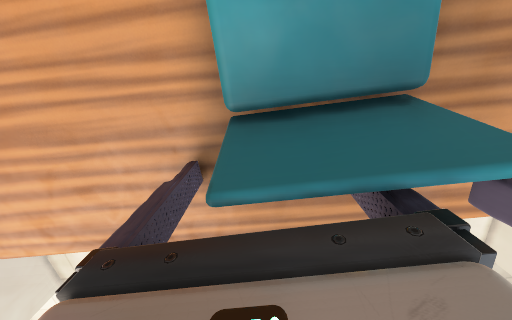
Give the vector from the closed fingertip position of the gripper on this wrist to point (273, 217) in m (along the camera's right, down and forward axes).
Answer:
(0.014, 0.064, 0.024)

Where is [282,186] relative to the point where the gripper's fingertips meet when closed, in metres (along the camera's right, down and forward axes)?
(0.005, 0.009, -0.127)

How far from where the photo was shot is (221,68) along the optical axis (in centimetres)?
13.3

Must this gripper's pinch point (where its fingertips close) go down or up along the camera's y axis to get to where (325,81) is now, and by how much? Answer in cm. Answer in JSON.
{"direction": "up", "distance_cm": 5.3}

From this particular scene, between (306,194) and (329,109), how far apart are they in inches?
3.61

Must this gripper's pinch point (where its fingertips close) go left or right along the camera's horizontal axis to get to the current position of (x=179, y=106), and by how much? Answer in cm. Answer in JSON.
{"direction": "left", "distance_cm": 7.7}

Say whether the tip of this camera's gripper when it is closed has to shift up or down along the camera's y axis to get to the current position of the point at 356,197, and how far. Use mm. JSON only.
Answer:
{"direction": "down", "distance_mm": 24}

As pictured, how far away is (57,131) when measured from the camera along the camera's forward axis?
0.661 feet

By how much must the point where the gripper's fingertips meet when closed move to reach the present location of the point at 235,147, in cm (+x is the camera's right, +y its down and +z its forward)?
(-1.7, -0.9, -9.2)

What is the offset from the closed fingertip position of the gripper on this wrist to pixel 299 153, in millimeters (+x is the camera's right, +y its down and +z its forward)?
(16, -5, -107)

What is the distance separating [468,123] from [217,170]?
13.0 centimetres

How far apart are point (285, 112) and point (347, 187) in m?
0.091

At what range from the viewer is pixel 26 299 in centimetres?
124.9

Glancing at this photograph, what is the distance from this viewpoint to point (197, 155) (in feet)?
0.680

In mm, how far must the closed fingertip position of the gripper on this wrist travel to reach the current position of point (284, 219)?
76

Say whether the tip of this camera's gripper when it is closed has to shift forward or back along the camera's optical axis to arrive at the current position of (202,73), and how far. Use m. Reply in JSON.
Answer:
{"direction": "back", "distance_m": 0.029}

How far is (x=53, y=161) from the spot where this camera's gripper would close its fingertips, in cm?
21.8

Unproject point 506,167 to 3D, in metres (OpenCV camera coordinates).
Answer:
(0.093, 0.003, 0.075)

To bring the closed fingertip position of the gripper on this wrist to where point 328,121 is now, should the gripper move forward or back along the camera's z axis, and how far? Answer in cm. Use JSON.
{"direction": "back", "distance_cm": 7.8}

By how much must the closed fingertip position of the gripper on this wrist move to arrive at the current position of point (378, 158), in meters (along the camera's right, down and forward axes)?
(0.048, -0.003, -0.120)
